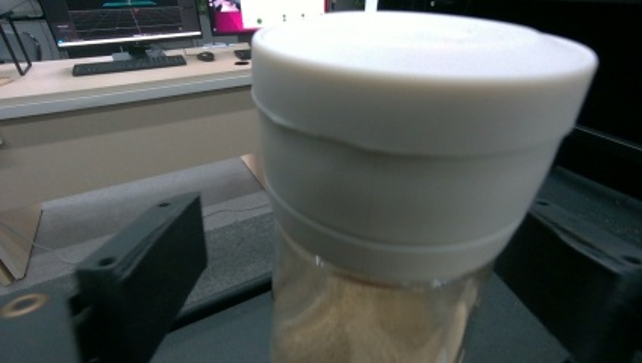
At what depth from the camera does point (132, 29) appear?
8.427ft

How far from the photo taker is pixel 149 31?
262.7cm

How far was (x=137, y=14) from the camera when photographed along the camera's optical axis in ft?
8.332

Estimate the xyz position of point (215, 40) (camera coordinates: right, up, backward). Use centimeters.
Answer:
(-94.1, 126.6, -291.7)

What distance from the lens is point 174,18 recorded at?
267.5 centimetres

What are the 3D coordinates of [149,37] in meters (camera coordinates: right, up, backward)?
(-1.394, 1.175, -2.643)

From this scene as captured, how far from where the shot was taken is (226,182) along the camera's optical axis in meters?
2.152

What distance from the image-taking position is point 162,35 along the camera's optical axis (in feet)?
8.806

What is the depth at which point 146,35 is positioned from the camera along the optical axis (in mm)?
2630

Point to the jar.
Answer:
(409, 188)

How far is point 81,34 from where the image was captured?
242.6 cm
